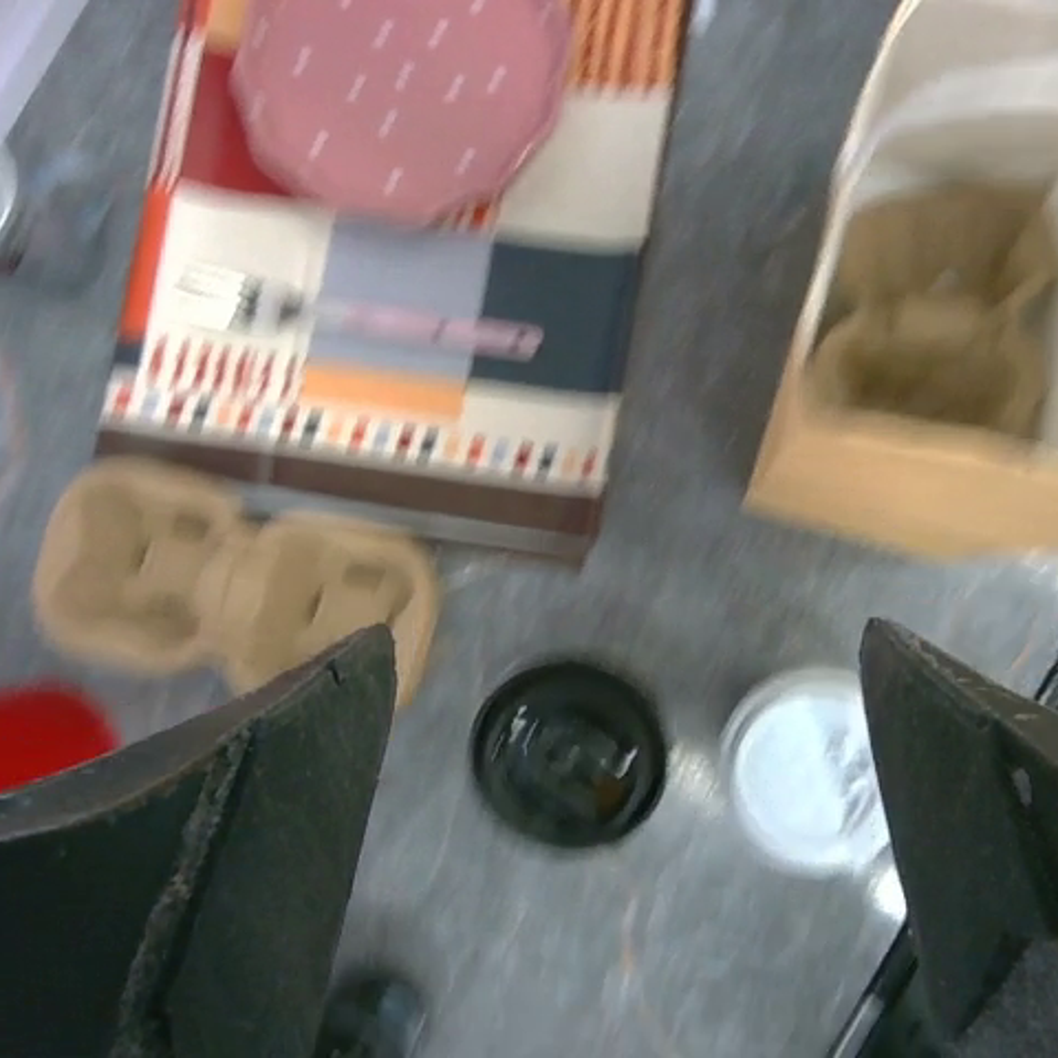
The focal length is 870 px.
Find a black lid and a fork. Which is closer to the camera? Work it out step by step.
Black lid: pixel (567, 737), depth ≈ 36.9 cm
Fork: pixel (230, 298), depth ≈ 51.0 cm
Compare the depths: 36.9 < 51.0
Closer: black lid
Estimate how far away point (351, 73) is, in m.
0.507
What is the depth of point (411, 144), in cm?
50.3
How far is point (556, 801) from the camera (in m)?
0.371
